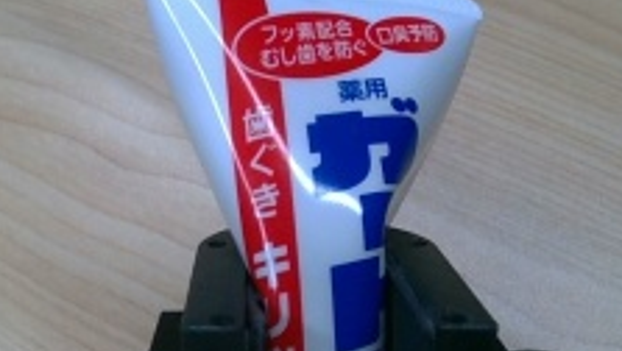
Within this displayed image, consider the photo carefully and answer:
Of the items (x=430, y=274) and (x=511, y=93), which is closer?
(x=430, y=274)

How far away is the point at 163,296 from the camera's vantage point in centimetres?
16.5

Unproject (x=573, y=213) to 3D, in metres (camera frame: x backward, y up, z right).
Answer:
(-0.176, -0.011, 0.073)

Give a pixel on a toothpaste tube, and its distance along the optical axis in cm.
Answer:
(316, 179), 8.4 cm

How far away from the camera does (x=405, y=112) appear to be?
0.280 feet

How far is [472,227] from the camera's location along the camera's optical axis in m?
0.17

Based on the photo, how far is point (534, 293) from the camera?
0.17 meters

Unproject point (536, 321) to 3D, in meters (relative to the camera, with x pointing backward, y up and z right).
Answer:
(-0.162, -0.039, 0.059)

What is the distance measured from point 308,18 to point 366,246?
3.2cm

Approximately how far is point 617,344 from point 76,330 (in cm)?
14.5

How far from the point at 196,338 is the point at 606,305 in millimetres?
131

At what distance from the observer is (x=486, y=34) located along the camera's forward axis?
0.672 ft

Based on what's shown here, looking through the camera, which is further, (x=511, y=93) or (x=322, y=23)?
(x=511, y=93)

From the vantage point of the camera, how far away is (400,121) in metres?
0.09

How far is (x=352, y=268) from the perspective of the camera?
0.08 meters

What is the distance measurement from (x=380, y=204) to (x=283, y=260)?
1.6 cm

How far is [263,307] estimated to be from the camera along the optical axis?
8.5 centimetres

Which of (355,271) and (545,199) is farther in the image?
(545,199)
